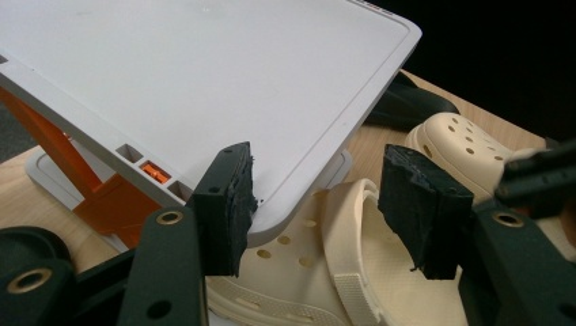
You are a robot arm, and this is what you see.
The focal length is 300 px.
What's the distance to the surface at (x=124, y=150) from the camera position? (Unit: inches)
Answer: About 4 inches.
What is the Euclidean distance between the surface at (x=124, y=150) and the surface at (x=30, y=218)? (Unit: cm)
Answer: Around 22 centimeters, point to point.
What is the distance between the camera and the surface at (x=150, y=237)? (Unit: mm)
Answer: Roughly 63 millimeters from the viewpoint.
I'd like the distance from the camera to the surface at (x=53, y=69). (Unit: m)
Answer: Approximately 0.14 meters.
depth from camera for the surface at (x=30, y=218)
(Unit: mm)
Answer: Looks like 254 millimeters.
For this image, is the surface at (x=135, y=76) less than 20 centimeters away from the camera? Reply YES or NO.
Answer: YES.
